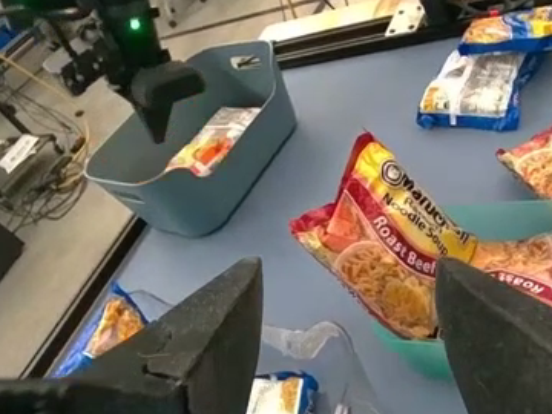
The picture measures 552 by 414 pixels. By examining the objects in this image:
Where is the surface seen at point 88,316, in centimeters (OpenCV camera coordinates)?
(-23.4, 13.7, 64.0)

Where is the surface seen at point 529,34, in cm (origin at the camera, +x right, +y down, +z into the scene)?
(27.4, -18.6, 51.3)

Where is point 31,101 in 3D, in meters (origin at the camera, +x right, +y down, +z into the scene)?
(-1.945, -0.842, 4.040)

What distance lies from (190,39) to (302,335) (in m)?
3.72

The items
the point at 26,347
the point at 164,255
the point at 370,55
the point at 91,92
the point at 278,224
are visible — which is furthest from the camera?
the point at 91,92

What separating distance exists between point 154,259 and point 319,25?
0.53 metres

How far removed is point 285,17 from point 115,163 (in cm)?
278.5

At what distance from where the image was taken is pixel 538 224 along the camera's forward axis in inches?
14.52

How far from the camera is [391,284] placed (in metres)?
0.34

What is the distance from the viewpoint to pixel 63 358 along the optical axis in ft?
1.99

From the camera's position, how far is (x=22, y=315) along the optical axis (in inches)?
90.94

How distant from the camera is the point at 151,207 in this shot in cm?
60.6

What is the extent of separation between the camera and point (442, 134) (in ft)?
1.83

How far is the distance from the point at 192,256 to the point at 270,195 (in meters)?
0.12

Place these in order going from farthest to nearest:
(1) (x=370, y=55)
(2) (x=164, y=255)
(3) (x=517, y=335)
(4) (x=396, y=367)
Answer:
(1) (x=370, y=55), (2) (x=164, y=255), (4) (x=396, y=367), (3) (x=517, y=335)

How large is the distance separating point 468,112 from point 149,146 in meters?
0.44

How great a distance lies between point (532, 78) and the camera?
548 mm

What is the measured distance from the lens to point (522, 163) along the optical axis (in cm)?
42.6

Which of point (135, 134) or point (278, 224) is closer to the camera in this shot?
point (278, 224)

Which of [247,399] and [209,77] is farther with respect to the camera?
[209,77]

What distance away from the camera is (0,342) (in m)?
2.24

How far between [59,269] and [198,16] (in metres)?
2.50

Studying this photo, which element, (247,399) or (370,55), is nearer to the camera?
(247,399)
